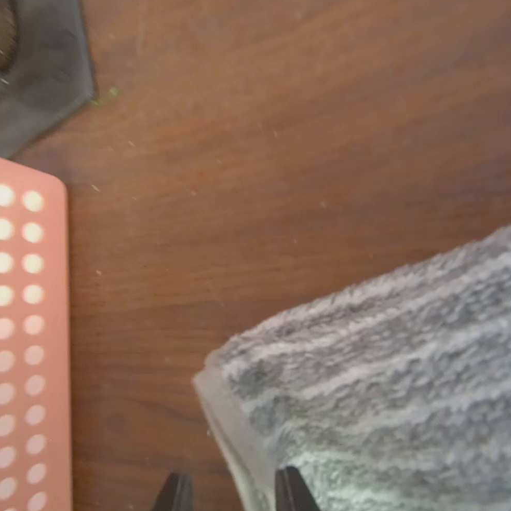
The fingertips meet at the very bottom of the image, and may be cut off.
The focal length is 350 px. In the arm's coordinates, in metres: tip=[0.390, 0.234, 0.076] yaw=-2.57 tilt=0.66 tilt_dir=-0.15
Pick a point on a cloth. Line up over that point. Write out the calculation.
Cloth: at (468, 402)
Going straight down, the gripper lands at: (273, 432)
Error right in the picture ≈ 0.058 m
Error up in the picture ≈ 0.021 m
Picture right, in the arm's axes = (cos(yaw), sin(yaw)) = (cos(-2.57), sin(-2.57)) = (-0.841, -0.541)
Picture up, in the arm's axes = (-sin(yaw), cos(yaw)) = (0.541, -0.841)
Move = error right × picture right + error up × picture up = 0.058 × (-0.841, -0.541) + 0.021 × (0.541, -0.841) = (-0.037, -0.049) m
New position = tip + move = (0.390, 0.234) + (-0.037, -0.049) = (0.353, 0.185) m
Length of the move = √((-0.037)² + (-0.049)²) = 0.061 m
Lined up to begin with (within 0.02 m)? 0.061 ≥ 0.02, so no
